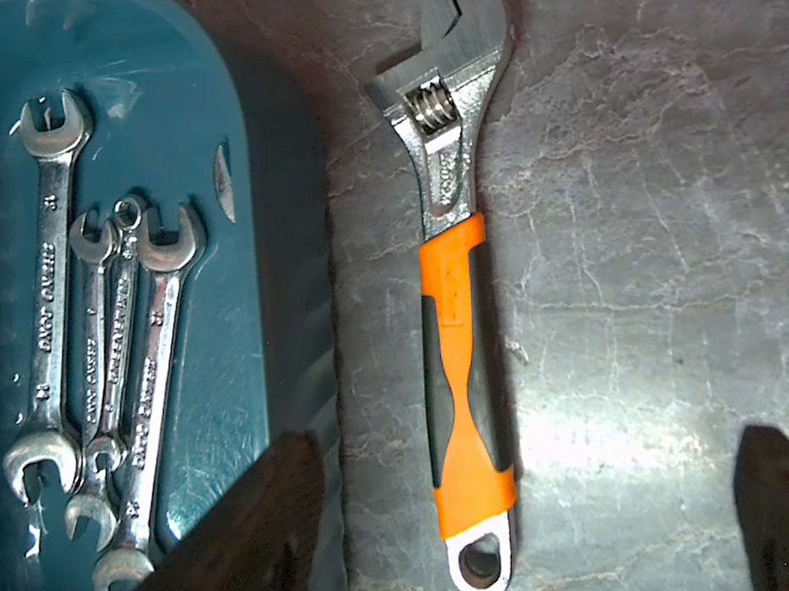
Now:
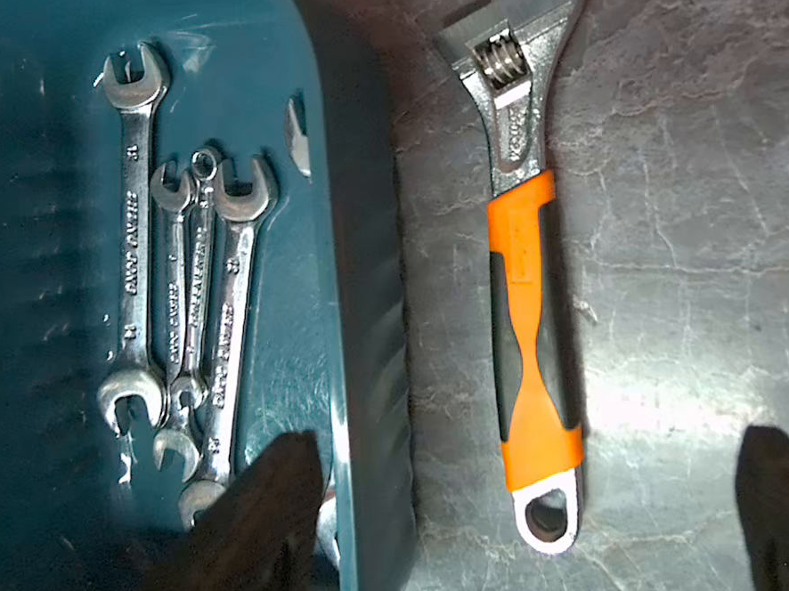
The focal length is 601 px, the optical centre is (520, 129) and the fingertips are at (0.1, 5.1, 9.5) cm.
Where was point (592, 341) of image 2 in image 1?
[524, 381]
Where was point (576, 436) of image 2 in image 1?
[509, 478]
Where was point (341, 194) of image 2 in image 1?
[269, 241]
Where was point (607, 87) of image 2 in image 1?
[535, 132]
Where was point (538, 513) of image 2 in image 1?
[471, 559]
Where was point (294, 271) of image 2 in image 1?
[221, 321]
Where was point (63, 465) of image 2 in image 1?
out of view
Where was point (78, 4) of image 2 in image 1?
out of view
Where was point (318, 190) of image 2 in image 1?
[244, 238]
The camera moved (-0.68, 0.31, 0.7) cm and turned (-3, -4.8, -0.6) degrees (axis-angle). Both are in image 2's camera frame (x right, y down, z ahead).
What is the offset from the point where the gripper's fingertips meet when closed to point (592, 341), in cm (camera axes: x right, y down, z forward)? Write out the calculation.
Same point in image 1: (524, 381)
Lens distortion: small
Corrected for the turn = (524, 381) rotated by (3, 4.8, 0.6) degrees = (571, 346)
Parallax in x = 571 − 592 = -21 px
Pixels from centre = 571 − 520 = 51 px
Depth = (focal length × move right − pixels from centre × move ahead) / parallax = (601 × (-0.68) − 51 × 0.7) / (-21) = (-408.68 − 35.7) / (-21) = -444.38 / (-21) = 21.2 cm
Right of the camera ≈ 2.6 cm
Down from the camera ≈ 7.0 cm
From the fingertips = (right, down, depth) − fingertips = (2.6, 7.0, 21.2) − (0.1, 5.1, 9.5) = (2.5, 1.9, 11.7) cm
Between the fingers? no
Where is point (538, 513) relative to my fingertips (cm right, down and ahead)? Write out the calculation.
Same point in image 1: (471, 559)
Lens distortion: small
Corrected for the turn = (471, 559) rotated by (3, 4.8, 0.6) degrees = (518, 511)
Parallax in x = 518 − 538 = -20 px
Pixels from centre = 518 − 520 = -2 px
Depth = (focal length × move right − pixels from centre × move ahead) / parallax = (601 × (-0.68) − (-2) × 0.7) / (-20) = (-408.68 − (-1.4)) / (-20) = -407.28 / (-20) = 20.4 cm
Right of the camera ≈ 0.6 cm
Down from the camera ≈ 12.2 cm
From the fingertips = (right, down, depth) − fingertips = (0.6, 12.2, 20.4) − (0.1, 5.1, 9.5) = (0.5, 7.1, 10.9) cm
Between the fingers? no
